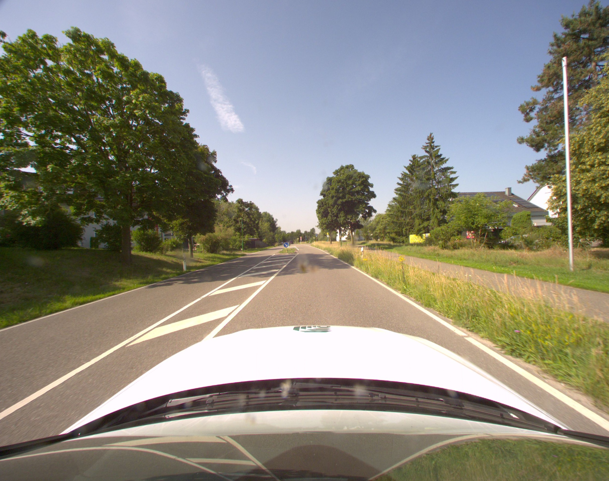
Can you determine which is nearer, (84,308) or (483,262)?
(84,308)

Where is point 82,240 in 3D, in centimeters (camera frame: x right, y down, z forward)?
(-1215, 8, 1222)

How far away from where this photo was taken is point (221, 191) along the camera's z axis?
58.4ft

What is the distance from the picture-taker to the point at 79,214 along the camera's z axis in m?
12.3

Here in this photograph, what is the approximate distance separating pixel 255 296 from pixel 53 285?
298 inches

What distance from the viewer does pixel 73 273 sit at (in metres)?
9.18

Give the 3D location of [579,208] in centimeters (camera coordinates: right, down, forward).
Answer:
(1049, -118, 884)

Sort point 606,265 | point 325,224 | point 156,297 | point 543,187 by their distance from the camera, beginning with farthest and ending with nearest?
point 325,224 → point 543,187 → point 606,265 → point 156,297

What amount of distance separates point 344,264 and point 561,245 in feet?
42.1

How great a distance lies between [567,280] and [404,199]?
33.2 m

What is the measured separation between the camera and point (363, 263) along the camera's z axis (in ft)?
38.3

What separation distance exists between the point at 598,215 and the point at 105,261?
69.7ft

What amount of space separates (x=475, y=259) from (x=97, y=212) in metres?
21.2

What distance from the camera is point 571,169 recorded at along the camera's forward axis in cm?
895

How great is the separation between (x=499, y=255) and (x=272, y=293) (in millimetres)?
11766

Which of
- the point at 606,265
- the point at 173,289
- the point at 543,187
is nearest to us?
the point at 173,289

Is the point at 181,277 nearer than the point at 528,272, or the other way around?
the point at 528,272

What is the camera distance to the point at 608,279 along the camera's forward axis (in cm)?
681

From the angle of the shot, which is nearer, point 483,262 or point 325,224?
point 483,262

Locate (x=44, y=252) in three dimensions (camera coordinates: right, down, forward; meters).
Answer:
(-11.77, 0.60, 10.17)

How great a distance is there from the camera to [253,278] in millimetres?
9606

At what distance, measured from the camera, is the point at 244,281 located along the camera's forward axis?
29.3ft

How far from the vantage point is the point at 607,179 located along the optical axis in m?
8.00
